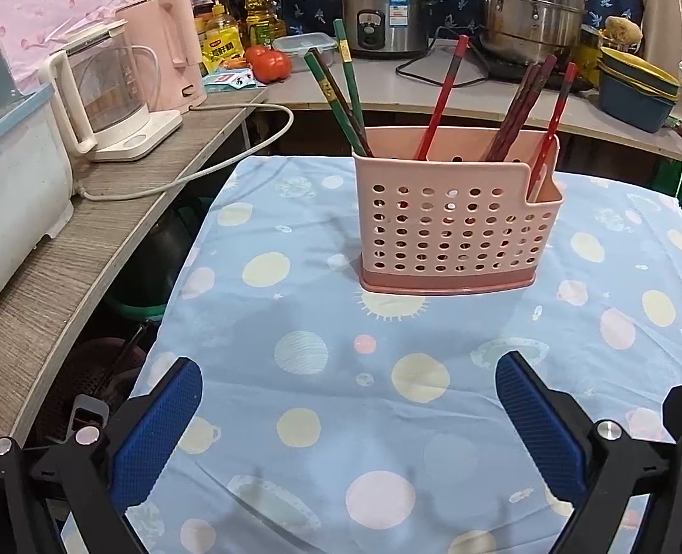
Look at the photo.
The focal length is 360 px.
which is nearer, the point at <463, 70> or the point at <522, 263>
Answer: the point at <522, 263>
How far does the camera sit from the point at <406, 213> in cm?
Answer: 28.4 cm
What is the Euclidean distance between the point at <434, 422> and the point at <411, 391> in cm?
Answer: 3.3 cm
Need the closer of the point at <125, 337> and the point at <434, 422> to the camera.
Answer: the point at <434, 422>
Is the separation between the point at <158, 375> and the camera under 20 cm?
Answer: no
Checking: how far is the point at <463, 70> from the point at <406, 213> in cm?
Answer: 69.5 cm
